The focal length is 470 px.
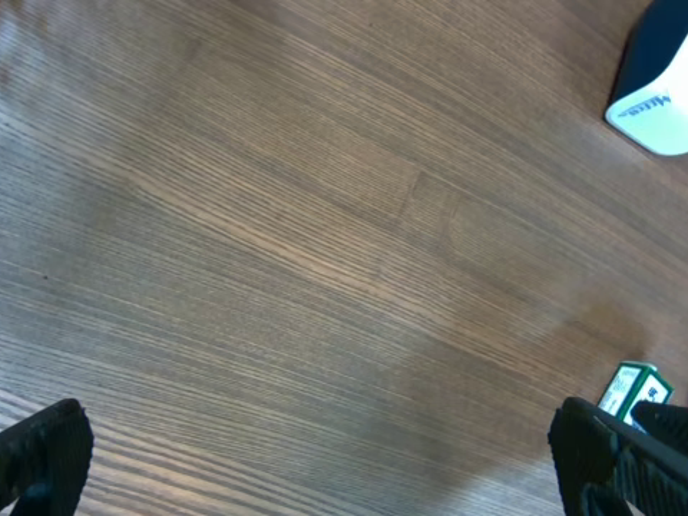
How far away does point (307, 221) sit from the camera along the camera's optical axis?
0.29 m

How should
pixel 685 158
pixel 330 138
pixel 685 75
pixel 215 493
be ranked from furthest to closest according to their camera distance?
1. pixel 685 158
2. pixel 685 75
3. pixel 330 138
4. pixel 215 493

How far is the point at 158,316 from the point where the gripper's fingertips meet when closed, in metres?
0.19

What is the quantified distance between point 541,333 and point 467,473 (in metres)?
0.12

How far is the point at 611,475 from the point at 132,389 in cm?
24.1

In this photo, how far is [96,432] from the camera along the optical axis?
246 mm

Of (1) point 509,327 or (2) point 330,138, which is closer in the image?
(2) point 330,138

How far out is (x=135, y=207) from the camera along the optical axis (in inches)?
10.13

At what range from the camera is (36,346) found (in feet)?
0.78

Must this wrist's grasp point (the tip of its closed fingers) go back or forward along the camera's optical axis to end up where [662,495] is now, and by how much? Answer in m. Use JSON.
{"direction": "back", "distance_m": 0.027}

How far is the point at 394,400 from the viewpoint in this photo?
0.31 metres

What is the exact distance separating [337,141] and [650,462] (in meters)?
0.26

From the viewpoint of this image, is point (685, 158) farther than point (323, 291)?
Yes

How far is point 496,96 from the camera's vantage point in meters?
0.35

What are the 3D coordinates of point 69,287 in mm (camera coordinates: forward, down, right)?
(243, 16, -148)

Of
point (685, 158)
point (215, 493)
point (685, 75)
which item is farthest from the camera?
point (685, 158)

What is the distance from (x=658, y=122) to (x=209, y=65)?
341 millimetres

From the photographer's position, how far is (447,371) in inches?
12.96

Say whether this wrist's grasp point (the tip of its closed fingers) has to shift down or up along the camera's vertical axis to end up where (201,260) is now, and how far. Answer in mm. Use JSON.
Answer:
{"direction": "up", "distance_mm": 33}

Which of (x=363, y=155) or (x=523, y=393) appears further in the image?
(x=523, y=393)

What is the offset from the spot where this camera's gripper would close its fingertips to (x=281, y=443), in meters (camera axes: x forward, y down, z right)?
(0.189, 0.080, -0.034)

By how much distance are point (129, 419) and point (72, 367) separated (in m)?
0.04

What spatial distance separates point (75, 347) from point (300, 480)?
0.507 feet

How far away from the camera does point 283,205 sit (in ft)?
0.95

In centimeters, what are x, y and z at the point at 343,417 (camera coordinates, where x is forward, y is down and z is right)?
(29.9, 10.3, -0.1)

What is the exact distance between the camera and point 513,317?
0.35 m

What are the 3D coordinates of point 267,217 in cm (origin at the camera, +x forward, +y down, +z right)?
(28.5, -2.5, -4.8)
